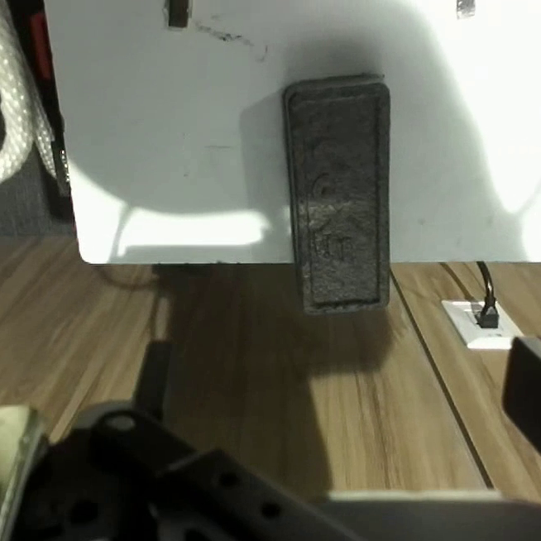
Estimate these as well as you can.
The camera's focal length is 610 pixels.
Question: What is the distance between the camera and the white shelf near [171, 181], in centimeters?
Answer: Around 35.0 cm

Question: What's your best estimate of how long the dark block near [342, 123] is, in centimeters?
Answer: Around 13.0 cm

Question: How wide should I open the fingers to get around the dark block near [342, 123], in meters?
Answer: Around 0.053 m

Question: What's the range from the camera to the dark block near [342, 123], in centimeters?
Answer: Around 30.8 cm

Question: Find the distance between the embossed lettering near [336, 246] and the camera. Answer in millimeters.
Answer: Around 342 mm

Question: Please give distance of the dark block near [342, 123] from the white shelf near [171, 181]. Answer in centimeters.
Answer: Around 10.3 cm

